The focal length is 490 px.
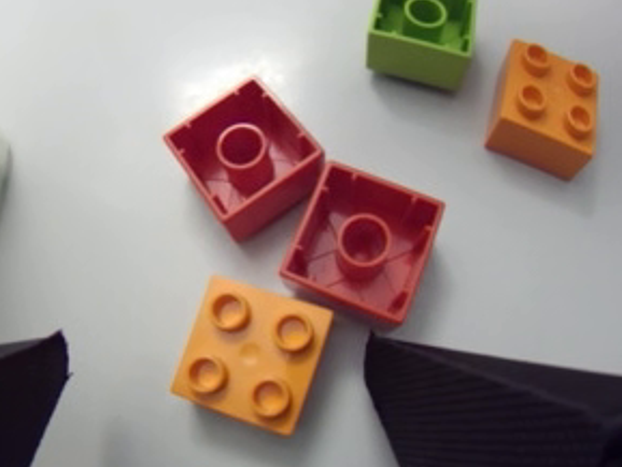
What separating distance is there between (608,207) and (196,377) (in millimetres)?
134

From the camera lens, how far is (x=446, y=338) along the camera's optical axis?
0.425 ft

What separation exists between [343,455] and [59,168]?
0.421 feet

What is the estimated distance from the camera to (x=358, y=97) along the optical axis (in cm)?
15.2

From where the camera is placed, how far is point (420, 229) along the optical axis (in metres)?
0.124

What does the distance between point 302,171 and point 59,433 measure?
0.345 feet

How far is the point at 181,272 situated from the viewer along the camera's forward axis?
0.451 ft

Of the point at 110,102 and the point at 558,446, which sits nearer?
the point at 558,446

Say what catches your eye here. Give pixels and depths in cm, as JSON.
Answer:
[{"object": "orange brick", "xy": [250, 356], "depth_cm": 11.2}]

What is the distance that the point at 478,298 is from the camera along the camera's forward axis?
0.434 feet

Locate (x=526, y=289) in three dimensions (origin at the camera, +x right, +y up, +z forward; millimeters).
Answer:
(63, -16, 132)

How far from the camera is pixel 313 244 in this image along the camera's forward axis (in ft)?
0.407

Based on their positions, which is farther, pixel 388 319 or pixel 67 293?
pixel 67 293

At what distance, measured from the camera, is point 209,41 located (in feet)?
0.530

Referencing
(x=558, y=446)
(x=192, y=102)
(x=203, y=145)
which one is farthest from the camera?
(x=192, y=102)

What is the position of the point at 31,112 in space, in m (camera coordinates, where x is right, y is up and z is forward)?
(-0.103, 0.046, 0.157)

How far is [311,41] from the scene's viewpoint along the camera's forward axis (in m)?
0.159

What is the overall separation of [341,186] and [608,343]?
0.095 meters
